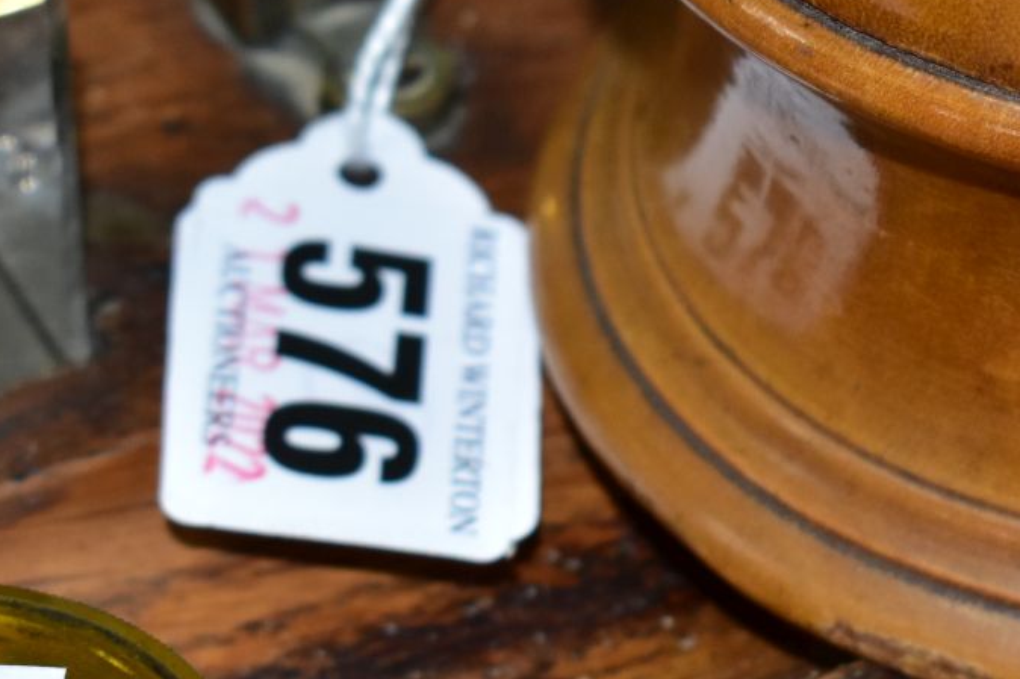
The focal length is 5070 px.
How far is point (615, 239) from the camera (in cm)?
36.9
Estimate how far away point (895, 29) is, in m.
0.324
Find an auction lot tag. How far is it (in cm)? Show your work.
Pixel: (354, 354)
Edge pixels: (310, 126), (388, 549)
Size in the image = √((388 - 310)² + (549 - 126)²) = 430 px
Physical size ≈ 3.2 cm
Depth = focal length · physical size / size in the image = 5070 · 3.2 / 430 = 37.7 cm
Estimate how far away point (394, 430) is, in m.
0.369
